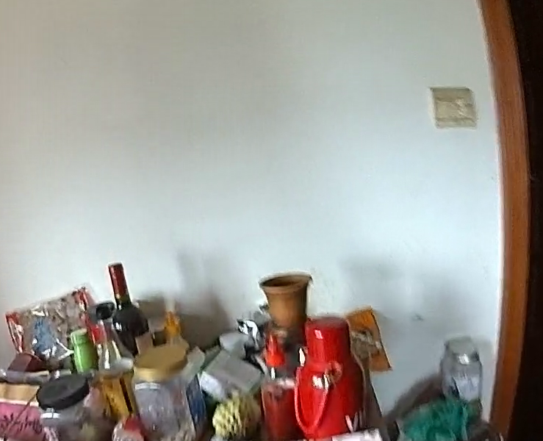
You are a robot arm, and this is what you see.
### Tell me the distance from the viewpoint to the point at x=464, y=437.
767 mm or so.

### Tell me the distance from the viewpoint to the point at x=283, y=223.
901 mm or so.

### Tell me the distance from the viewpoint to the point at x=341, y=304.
929 mm or so.

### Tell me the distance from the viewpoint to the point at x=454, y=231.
895 mm or so.

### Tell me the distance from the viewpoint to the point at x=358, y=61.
838 mm or so.

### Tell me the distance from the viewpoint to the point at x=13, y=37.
828 mm or so.

